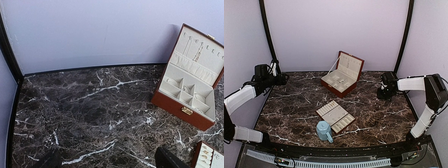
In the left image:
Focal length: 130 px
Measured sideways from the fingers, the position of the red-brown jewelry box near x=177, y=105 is 210 mm right.
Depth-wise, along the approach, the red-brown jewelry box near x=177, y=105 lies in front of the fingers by 235 mm.
